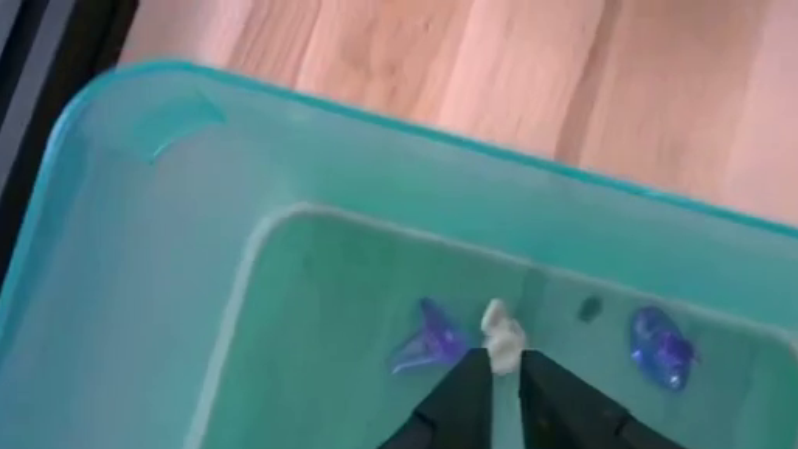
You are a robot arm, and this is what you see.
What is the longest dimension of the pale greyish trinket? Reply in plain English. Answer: Probably 21 mm.
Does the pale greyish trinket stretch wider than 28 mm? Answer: no
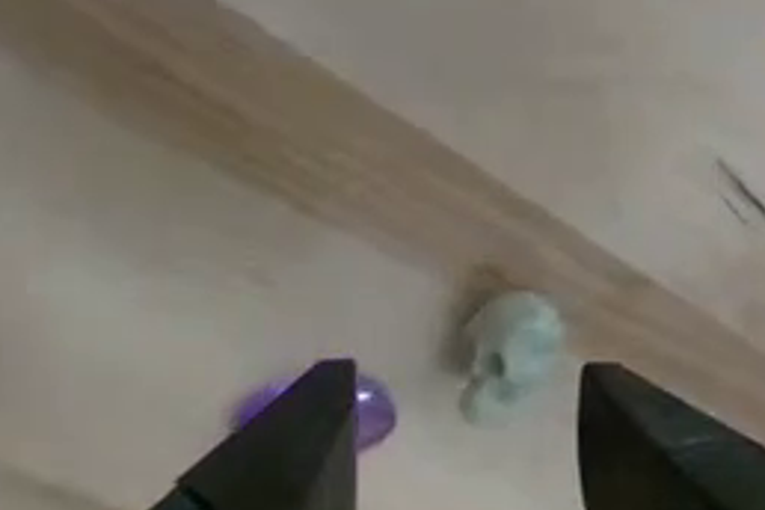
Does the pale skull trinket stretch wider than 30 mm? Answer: no
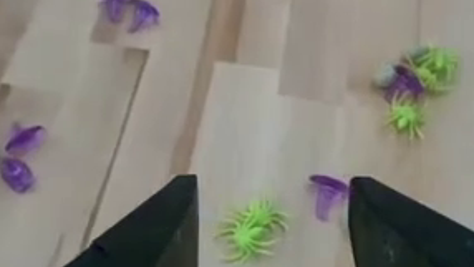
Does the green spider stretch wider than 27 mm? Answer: yes
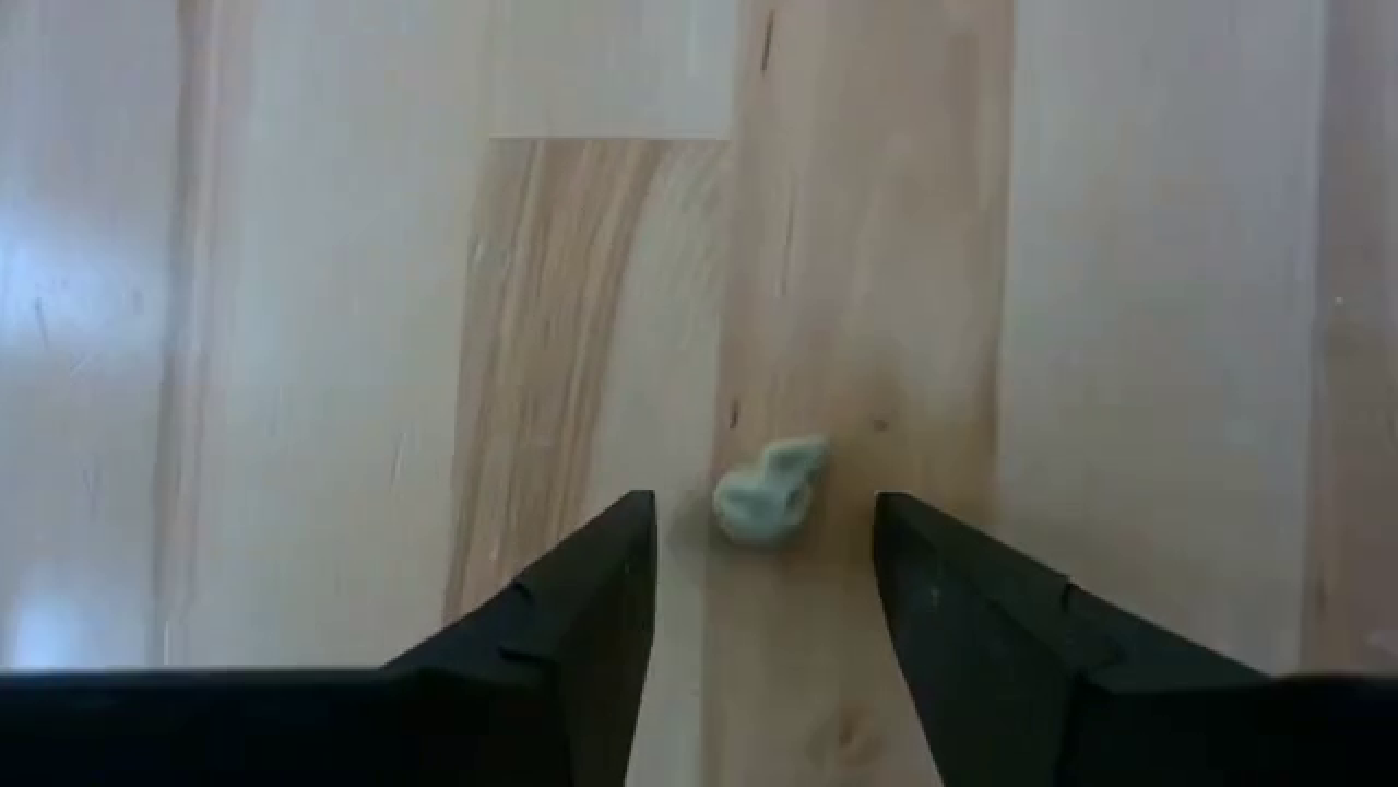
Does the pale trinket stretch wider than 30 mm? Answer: no
